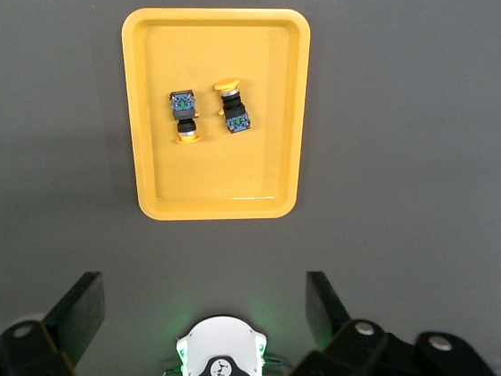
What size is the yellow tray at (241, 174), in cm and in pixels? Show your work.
Real span ≈ 33.4 cm
Opposite edges: (215, 9), (215, 218)
Span in pixels = 218 − 9 = 209 px
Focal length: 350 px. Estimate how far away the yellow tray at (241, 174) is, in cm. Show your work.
Distance = focal length × real span / span in pixels = 350 × 33.4 / 209 = 55.9 cm
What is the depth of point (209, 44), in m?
0.52
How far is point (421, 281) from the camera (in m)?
0.70
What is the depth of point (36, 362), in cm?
8.5
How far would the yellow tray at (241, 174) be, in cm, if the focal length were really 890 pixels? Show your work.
Distance = focal length × real span / span in pixels = 890 × 33.4 / 209 = 142.2 cm
